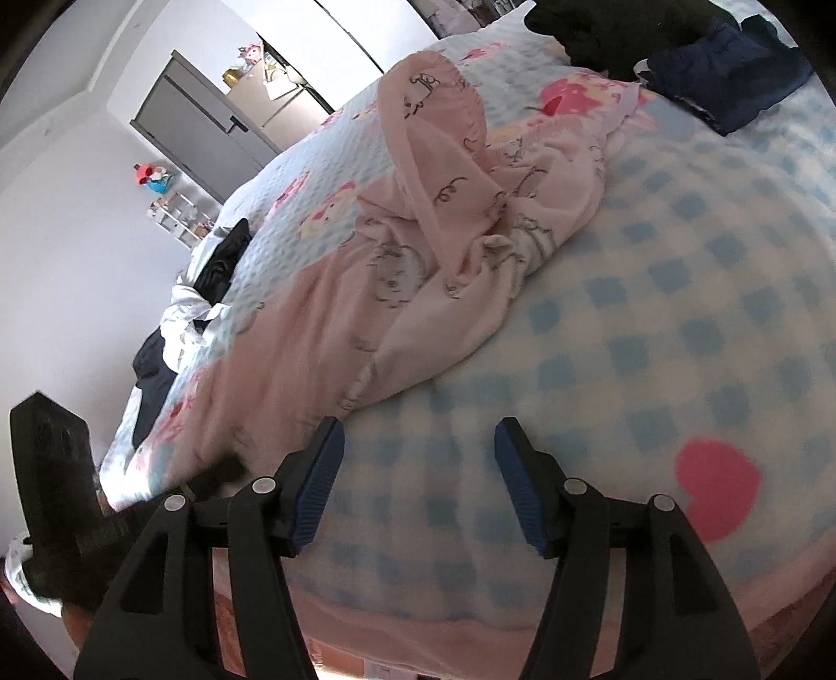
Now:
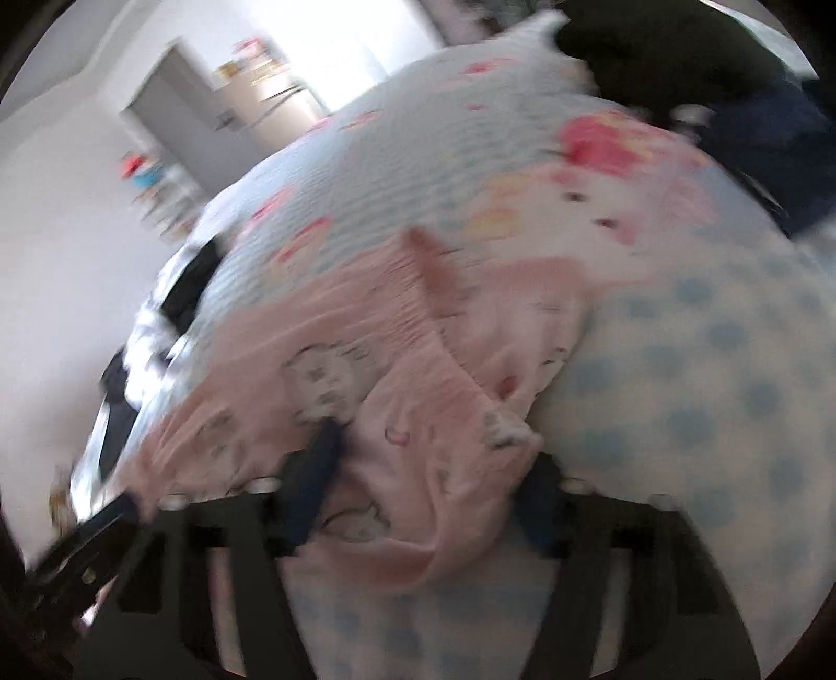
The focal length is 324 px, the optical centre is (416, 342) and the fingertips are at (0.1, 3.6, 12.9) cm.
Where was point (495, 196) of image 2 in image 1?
[491, 142]
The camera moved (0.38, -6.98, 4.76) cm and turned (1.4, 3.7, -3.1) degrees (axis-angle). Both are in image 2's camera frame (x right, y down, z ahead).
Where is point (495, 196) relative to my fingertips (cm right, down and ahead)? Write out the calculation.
Same point in image 1: (491, 142)
Lens distortion: too large to triangulate
Depth ≈ 21.9 cm
Right of the camera ≈ 5.8 cm
Down from the camera ≈ -10.9 cm
Offset = (right, down, depth) - fingertips = (5.8, -10.9, 21.9) - (0.1, 3.6, 12.9) = (5.7, -14.5, 9.0) cm
Between the fingers? no
